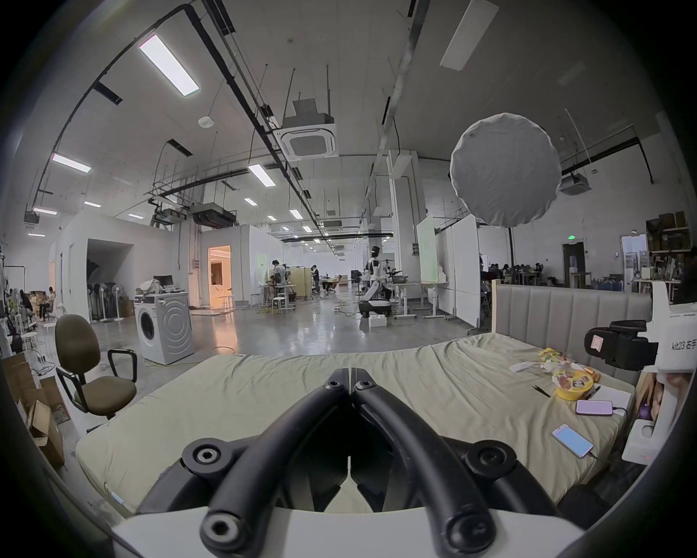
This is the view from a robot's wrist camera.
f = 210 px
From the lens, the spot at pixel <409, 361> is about three feet away.
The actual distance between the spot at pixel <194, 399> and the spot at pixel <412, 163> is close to twenty-six feet.
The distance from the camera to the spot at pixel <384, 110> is fourteen feet.
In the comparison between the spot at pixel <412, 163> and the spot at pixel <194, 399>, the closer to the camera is the spot at pixel <194, 399>.
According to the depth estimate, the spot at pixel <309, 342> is ten feet from the camera.
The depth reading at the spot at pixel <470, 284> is ten feet.
